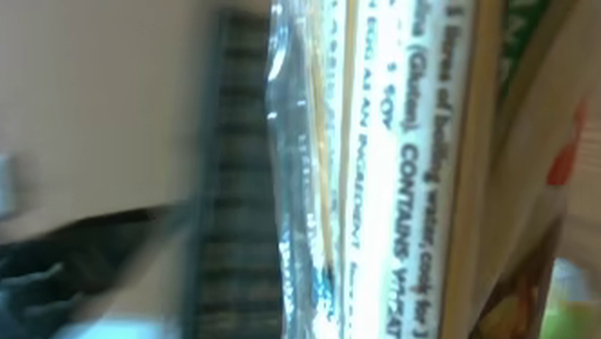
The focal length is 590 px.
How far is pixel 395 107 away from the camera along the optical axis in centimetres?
5.4

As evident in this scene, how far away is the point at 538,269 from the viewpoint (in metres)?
0.089

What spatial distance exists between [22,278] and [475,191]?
1.216 feet

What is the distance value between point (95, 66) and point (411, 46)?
0.919 m

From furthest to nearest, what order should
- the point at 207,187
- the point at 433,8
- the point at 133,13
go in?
the point at 133,13
the point at 207,187
the point at 433,8

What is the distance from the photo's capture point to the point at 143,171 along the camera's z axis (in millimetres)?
941

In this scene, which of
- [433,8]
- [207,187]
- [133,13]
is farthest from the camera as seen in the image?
[133,13]

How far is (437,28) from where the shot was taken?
0.052 meters

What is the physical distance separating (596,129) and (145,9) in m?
0.693

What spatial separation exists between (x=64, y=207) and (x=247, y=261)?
0.438 metres

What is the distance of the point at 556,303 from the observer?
0.435 meters

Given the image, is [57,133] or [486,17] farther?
[57,133]

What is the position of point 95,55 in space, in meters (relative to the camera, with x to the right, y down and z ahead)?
(-0.289, -0.161, 0.910)

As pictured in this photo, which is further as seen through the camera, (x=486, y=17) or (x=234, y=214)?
(x=234, y=214)

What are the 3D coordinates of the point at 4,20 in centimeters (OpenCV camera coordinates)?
(-39.8, -20.0, 88.7)

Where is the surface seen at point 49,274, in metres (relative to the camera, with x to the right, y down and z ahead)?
(-0.149, 0.064, 0.374)

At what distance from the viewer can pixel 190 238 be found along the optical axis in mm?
583

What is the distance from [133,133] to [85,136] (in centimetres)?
6.5

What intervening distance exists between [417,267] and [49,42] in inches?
36.73

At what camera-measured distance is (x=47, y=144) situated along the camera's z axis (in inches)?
36.02

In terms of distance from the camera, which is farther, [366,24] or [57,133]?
[57,133]

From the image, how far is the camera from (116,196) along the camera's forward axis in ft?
3.079

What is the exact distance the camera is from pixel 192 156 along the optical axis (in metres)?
0.584
